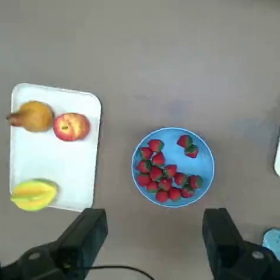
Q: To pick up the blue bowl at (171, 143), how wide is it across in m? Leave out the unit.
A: 0.198
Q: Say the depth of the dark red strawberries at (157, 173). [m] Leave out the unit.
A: 0.539
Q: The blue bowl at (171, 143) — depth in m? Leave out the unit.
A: 0.551
